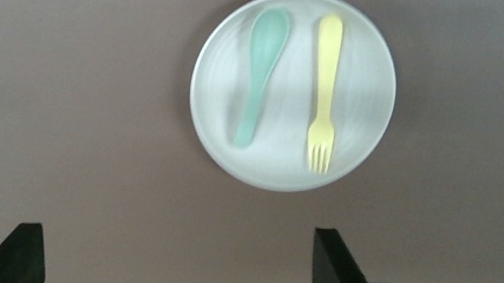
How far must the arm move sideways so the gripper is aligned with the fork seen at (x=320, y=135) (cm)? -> Right 12.6 centimeters.
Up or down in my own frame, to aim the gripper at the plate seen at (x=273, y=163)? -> Down.
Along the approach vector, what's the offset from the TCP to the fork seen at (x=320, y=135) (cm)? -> 30.8 centimeters.
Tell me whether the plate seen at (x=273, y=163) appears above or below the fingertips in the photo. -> Above.
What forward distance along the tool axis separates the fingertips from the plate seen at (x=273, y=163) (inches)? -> 12.4 inches.
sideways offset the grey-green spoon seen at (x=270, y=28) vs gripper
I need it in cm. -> Right 7.0 centimeters.
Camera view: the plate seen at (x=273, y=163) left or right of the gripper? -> Right.
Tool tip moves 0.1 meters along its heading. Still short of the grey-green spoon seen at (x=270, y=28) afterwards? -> Yes.
